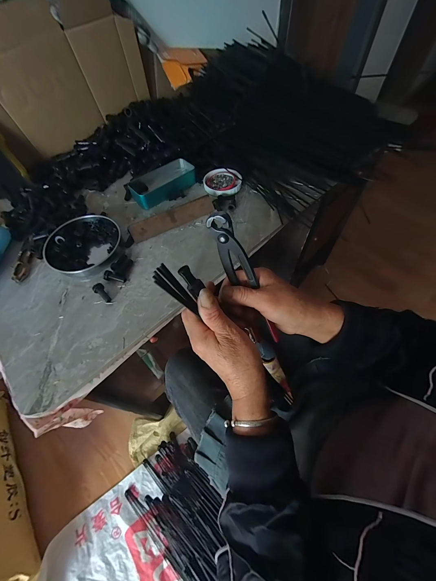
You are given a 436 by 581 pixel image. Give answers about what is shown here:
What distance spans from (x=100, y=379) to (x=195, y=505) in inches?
30.03

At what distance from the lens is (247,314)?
0.976 ft

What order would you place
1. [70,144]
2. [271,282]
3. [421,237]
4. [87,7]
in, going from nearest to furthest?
[271,282] → [87,7] → [70,144] → [421,237]

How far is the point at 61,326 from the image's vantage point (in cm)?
38.6

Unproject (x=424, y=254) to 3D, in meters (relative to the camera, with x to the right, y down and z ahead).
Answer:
(1.405, -0.243, 1.601)

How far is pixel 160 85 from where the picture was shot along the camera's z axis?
2.375 ft

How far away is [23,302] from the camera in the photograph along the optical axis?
42.0 cm

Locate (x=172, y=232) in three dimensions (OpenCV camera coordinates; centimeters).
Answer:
(-9.4, -12.0, 48.8)

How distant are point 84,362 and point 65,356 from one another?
0.034m

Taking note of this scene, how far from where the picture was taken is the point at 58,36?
1.759 feet

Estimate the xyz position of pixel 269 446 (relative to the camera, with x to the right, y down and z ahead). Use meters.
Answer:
(0.049, 0.149, 0.225)

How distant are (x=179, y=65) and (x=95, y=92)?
0.877ft

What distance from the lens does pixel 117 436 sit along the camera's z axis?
973 mm

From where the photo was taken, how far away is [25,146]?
2.007 feet

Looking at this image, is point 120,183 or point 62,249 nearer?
point 62,249

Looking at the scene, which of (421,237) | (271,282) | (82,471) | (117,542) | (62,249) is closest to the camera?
(271,282)

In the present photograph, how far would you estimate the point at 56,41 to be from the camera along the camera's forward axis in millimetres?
538

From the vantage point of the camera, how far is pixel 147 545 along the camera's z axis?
803 mm

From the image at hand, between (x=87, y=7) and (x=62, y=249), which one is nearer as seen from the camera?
(x=62, y=249)

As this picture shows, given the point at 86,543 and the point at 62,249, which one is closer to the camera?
the point at 62,249

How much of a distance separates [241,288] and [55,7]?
29.26 inches

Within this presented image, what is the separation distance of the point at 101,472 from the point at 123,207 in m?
1.013

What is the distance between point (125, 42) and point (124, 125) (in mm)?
195
